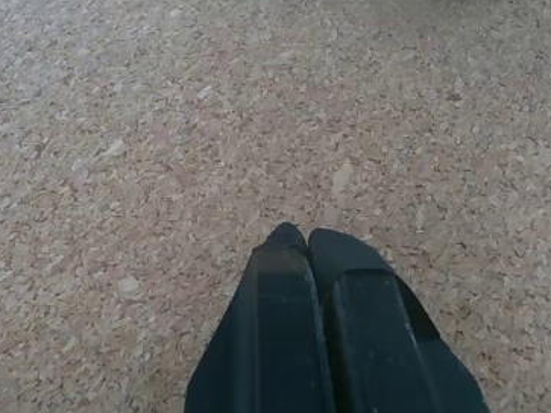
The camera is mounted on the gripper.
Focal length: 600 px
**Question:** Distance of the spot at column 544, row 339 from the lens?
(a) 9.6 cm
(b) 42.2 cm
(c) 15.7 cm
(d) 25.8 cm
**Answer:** (a)

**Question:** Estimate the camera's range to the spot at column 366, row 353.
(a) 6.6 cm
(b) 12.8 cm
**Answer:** (a)

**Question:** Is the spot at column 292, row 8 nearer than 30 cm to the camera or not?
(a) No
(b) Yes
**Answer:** (b)

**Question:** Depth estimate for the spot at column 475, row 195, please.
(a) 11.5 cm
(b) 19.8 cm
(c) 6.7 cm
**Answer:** (a)

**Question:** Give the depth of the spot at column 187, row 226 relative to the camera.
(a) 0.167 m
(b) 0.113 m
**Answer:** (b)

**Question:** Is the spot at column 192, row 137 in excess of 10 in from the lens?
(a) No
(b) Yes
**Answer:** (a)

